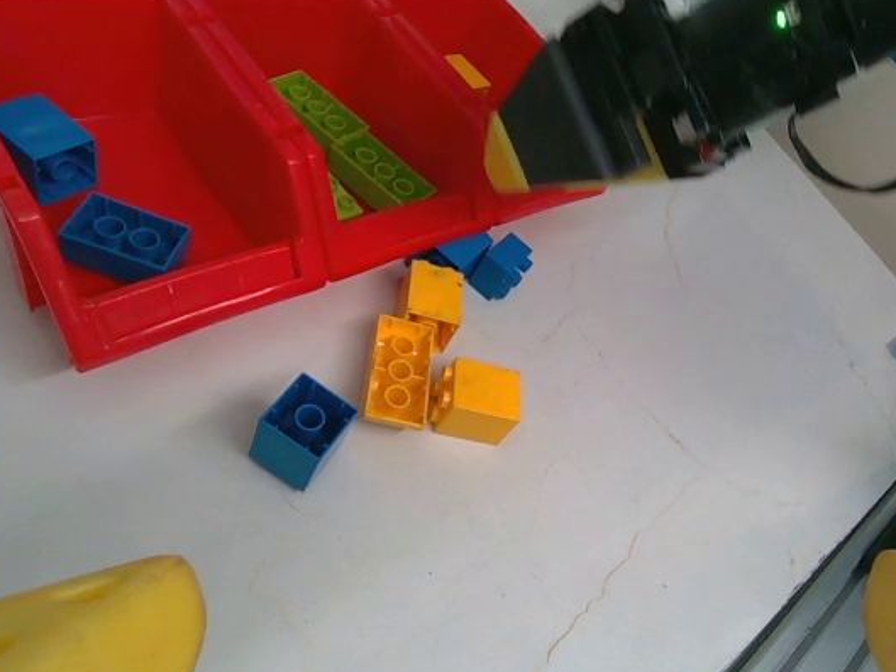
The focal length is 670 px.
With the gripper at the image centre, which of its sides is less likely to bump the blue square brick near (116, 239), right or left?
(A) right
(B) left
-> A
Which half of the photo, left or right, would you crop off to keep the blue lego near (55, 154)?
(A) right
(B) left
-> A
